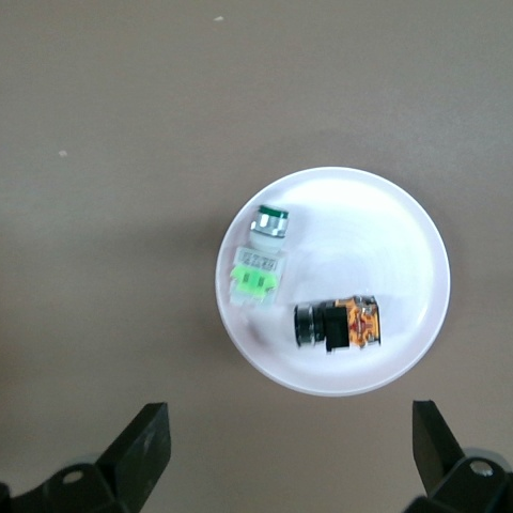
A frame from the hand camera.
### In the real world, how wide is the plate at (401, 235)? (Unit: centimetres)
18.7 centimetres

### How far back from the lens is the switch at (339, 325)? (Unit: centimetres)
32.2 centimetres

